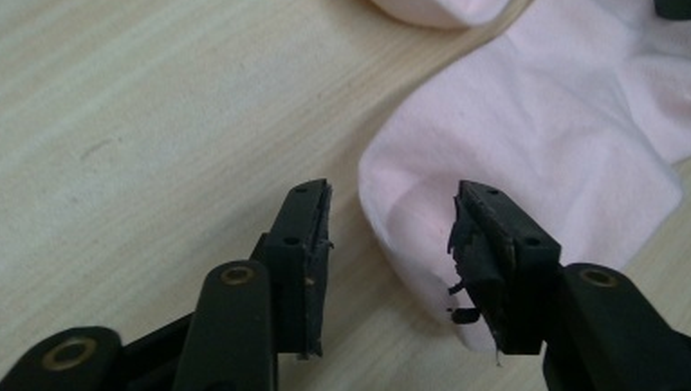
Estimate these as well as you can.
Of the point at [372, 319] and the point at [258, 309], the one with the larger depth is the point at [372, 319].
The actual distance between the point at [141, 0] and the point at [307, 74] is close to 0.06 metres.
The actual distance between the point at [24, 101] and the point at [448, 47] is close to 0.14 metres.
